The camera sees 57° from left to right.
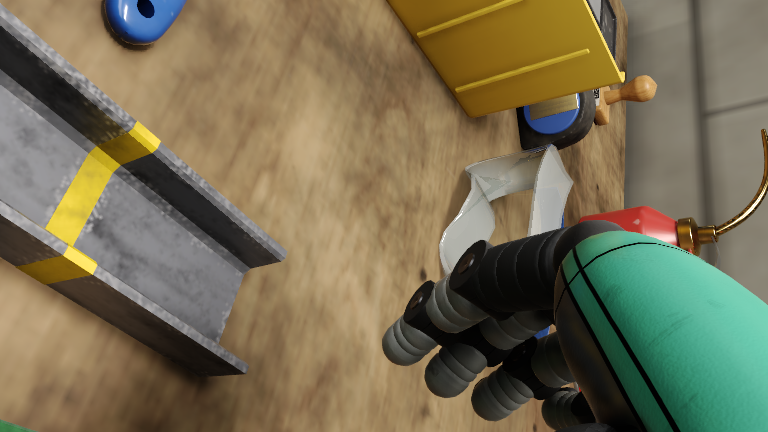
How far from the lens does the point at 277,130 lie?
375mm

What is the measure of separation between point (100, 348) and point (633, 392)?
0.225m

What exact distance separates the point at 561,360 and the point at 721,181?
0.764 meters

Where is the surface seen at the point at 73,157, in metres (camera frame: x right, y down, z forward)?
(-0.117, -0.022, 0.266)

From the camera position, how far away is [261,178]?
1.176 ft

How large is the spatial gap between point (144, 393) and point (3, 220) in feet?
0.315

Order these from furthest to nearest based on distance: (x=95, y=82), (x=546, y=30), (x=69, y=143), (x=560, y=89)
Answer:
(x=560, y=89), (x=546, y=30), (x=95, y=82), (x=69, y=143)

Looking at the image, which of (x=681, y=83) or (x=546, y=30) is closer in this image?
(x=546, y=30)

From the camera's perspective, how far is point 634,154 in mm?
963

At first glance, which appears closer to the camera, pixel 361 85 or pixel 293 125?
pixel 293 125

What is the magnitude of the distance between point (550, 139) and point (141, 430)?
0.462 m

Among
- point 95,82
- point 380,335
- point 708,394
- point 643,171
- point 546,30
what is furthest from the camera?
point 643,171

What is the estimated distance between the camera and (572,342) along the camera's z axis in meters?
0.117

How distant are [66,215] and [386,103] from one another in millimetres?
254

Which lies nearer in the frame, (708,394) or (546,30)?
(708,394)

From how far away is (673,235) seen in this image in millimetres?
697

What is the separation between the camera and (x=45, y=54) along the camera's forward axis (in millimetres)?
238

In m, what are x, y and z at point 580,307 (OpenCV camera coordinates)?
(0.033, 0.015, 0.118)

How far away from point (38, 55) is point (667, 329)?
0.720 feet

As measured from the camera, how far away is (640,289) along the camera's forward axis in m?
0.111

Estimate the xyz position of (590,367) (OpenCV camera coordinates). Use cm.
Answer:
(3.2, 2.3, 10.9)

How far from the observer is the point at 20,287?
0.247m

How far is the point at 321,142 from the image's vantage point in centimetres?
40.5
